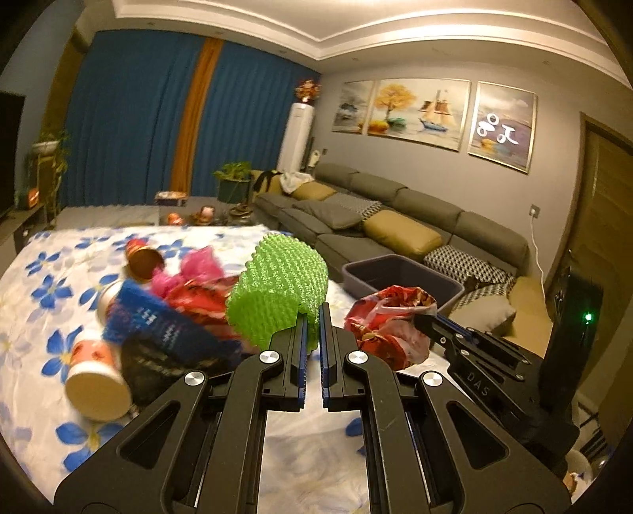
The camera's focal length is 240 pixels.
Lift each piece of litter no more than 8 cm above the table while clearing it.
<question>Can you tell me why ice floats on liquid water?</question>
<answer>Ice floats because water expands as it freezes, making it less dense than the liquid.</answer>
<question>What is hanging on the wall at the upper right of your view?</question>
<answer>A set of three framed pictures is hanging there, including one of a sailing ship.</answer>
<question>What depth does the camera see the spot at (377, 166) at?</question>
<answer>About 2.50 m from the camera.</answer>
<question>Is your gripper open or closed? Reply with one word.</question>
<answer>Closed</answer>
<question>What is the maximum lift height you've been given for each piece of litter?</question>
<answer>8 cm</answer>
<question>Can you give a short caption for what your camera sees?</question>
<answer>A robot gripper works over a flower-patterned table strewn with crumpled wrappers and paper cups in a living room.</answer>
